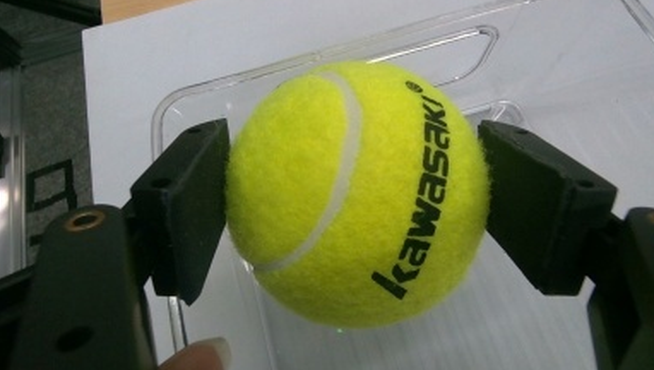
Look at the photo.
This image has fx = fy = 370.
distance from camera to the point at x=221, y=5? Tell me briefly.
The distance from the camera to the point at x=221, y=5 is 23.1 cm.
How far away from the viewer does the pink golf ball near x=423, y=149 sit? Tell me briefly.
I can't answer that: there isn't a pink golf ball in the photo.
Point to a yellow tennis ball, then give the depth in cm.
x=356, y=194, 8.1 cm
